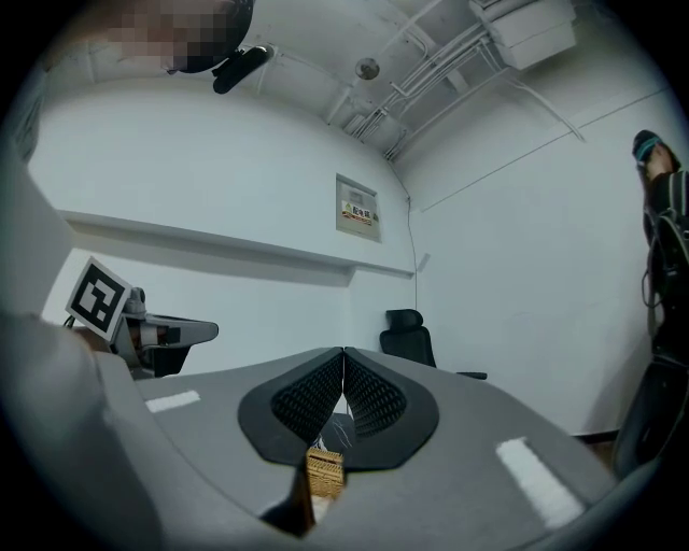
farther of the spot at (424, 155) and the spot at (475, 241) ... the spot at (424, 155)
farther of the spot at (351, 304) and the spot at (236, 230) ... the spot at (351, 304)
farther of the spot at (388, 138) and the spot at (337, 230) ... the spot at (388, 138)
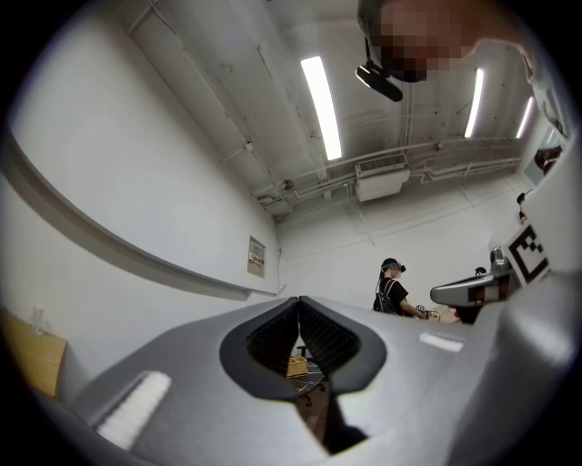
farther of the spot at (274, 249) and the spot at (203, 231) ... the spot at (274, 249)
